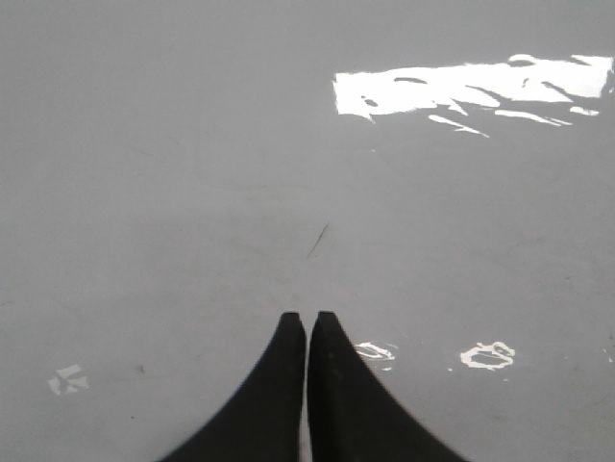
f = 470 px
Pixel (x=135, y=144) is how far from the camera? Tell me briefly. Answer: The range from the camera to pixel (x=135, y=144) is 20.6 cm.
What's the distance from my viewpoint to the bare board at (x=193, y=192)? Tell me briefly. Answer: Along the camera's viewing axis, the bare board at (x=193, y=192) is 20.2 cm out.
How far back from the lens is pixel (x=559, y=27)? Tell me briefly. Answer: Pixel (x=559, y=27) has a depth from the camera of 20.7 cm.
Find the depth of pixel (x=411, y=428). Tell me briefly. Answer: From where the picture was taken, pixel (x=411, y=428) is about 7.0 cm away.
What's the z-distance of pixel (x=521, y=363) from the camera? Tell me briefly. Answer: Pixel (x=521, y=363) is at a depth of 18.7 cm.
Can you tell how far pixel (x=148, y=409) is from the camera? Tell me briefly. Answer: In camera coordinates, pixel (x=148, y=409) has a depth of 18.9 cm.
Can you estimate how far the bare board at (x=193, y=192) is from pixel (x=521, y=363)? Tell me briefly. Answer: Pixel (x=521, y=363) and the bare board at (x=193, y=192) are 14.9 cm apart.
Depth estimate for pixel (x=185, y=208), please. Tell me briefly. Answer: From the viewpoint of this photo, pixel (x=185, y=208) is 20.2 cm away.
